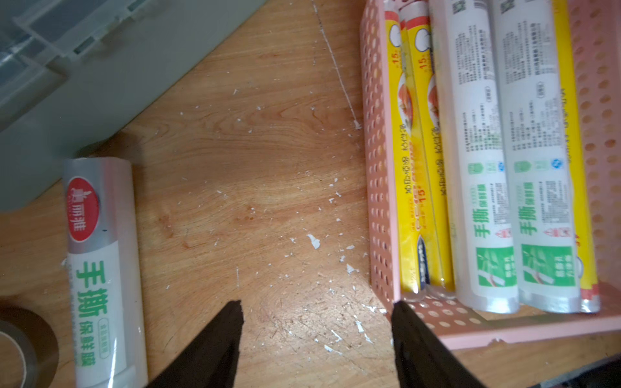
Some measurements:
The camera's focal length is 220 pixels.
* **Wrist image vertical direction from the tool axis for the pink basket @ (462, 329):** down
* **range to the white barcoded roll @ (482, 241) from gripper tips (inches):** 7
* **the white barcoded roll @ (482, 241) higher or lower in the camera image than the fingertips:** higher
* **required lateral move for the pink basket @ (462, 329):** right
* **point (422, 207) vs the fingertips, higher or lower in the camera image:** higher
